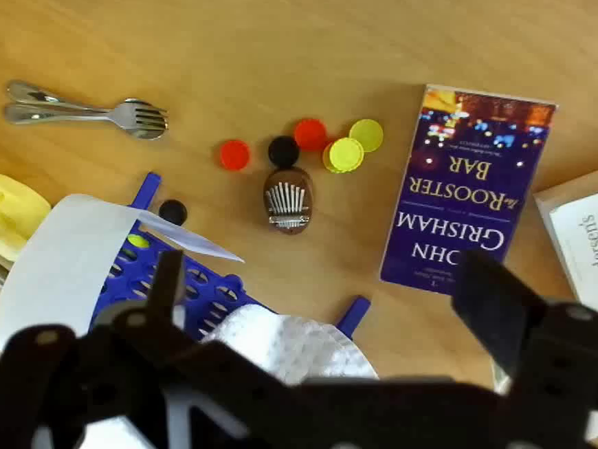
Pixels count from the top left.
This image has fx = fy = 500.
[request] For this image, determine the depth of the thumb piano.
[reply] 49.7 cm.
[request] Check the length of the purple book.
[reply] 18.9 cm.
[request] Check whether the width of the purple book is under 19 cm.
[reply] Yes.
[request] Give me the depth of the purple book.
[reply] 45.2 cm.
